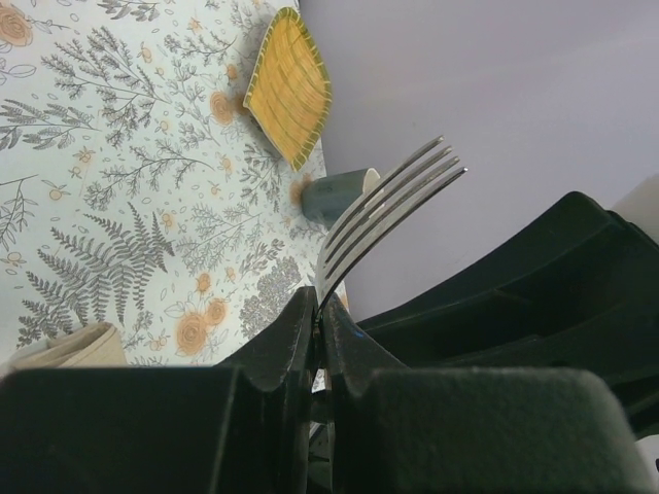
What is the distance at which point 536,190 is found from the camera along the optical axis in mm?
615

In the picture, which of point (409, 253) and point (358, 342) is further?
point (409, 253)

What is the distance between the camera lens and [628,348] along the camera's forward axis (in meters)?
0.12

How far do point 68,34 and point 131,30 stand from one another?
2.63 inches

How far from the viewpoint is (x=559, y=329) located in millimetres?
151

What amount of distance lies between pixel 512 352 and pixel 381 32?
0.65 metres

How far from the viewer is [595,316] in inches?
5.45

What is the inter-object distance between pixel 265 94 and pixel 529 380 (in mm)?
545

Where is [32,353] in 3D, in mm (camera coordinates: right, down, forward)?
(-211, 75, 292)

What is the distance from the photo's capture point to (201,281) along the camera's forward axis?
1.448 ft

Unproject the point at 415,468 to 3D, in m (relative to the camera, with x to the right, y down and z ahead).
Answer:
(0.008, 0.018, 0.033)

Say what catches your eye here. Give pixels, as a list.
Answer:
- pale fork (396, 205)

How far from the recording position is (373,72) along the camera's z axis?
67.8 cm

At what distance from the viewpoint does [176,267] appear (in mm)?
413

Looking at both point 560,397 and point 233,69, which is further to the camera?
point 233,69

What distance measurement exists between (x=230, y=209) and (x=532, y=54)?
48.2cm

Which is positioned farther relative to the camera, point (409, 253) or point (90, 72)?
point (409, 253)

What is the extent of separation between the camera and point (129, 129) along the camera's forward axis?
37.1 cm
